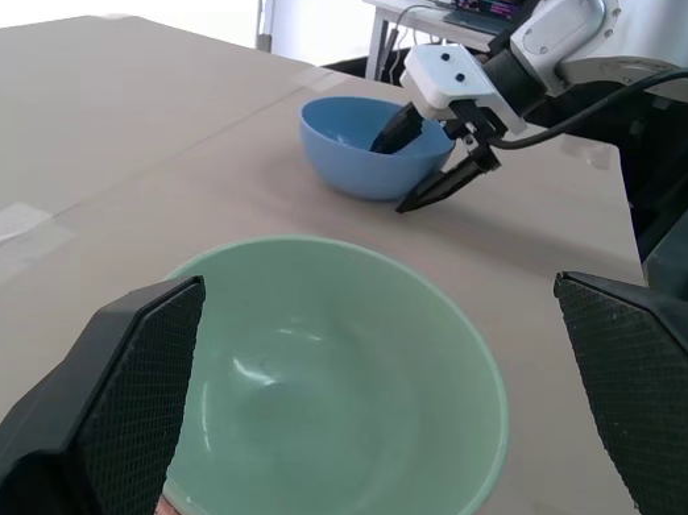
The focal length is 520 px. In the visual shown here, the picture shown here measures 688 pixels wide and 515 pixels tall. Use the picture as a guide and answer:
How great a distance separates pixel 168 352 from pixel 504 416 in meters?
0.14

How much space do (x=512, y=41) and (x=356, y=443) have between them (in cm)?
28.3

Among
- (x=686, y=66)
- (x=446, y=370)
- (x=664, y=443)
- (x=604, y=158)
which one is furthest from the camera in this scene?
(x=604, y=158)

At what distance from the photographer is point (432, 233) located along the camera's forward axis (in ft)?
1.35

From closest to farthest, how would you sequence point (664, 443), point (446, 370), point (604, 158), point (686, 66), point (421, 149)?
point (664, 443) < point (446, 370) < point (686, 66) < point (421, 149) < point (604, 158)

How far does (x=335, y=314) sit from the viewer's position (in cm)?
25.6

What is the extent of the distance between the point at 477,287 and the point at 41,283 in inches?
10.93

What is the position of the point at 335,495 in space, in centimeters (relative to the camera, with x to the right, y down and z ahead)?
(-0.4, 9.6, 21.1)

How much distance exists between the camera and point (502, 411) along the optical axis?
0.608ft

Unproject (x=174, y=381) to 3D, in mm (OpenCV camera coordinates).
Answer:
(-28, 20, 85)

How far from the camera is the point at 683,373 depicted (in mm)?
67

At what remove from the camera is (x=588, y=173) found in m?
0.58

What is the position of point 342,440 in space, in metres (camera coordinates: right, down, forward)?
(-0.001, 0.081, 0.232)

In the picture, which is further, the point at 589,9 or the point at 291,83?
the point at 291,83

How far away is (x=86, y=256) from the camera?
32.0 cm

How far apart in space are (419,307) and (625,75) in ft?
0.73

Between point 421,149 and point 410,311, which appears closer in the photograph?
point 410,311

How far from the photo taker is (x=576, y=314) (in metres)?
0.10

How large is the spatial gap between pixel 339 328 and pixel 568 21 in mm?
250

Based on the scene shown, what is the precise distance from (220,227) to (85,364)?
31.0 cm

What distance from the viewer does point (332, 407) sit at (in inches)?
9.55

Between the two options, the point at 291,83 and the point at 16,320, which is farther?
the point at 291,83

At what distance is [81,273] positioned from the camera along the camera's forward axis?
1.005 feet
